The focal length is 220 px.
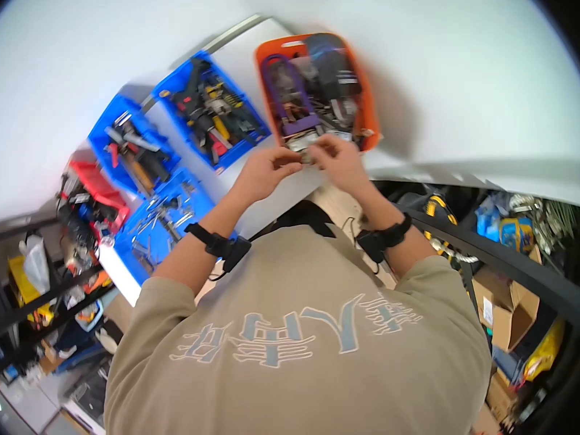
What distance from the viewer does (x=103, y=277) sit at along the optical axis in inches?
33.03

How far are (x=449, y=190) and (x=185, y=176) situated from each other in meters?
0.957

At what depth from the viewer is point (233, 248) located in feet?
1.286

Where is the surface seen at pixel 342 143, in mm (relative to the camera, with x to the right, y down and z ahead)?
(96, -132, 377)

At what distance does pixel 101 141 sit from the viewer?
1.724 ft

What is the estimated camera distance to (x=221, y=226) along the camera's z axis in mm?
364

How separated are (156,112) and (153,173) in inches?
8.56

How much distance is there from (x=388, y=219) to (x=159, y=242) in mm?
709

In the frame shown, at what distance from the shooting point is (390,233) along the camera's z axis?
0.375 meters

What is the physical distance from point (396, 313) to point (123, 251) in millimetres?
846

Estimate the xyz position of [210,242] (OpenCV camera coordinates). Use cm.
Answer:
(-13.0, 4.2, 35.1)

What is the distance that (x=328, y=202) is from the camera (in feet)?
4.853

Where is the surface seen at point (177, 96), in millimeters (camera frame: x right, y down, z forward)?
(-310, -347, 503)

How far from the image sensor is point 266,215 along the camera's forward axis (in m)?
0.692

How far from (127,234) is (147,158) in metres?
0.294

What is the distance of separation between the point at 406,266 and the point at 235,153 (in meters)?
0.511

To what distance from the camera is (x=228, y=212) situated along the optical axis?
365mm

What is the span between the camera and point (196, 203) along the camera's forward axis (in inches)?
26.43
